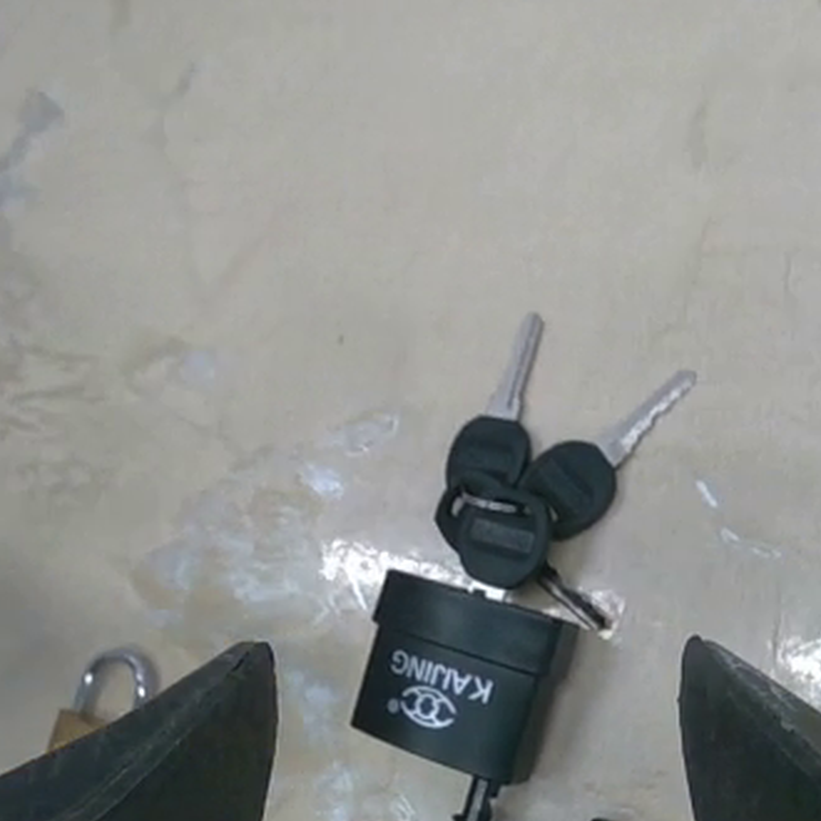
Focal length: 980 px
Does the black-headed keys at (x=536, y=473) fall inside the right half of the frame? yes
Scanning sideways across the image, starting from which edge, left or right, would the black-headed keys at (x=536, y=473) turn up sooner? right
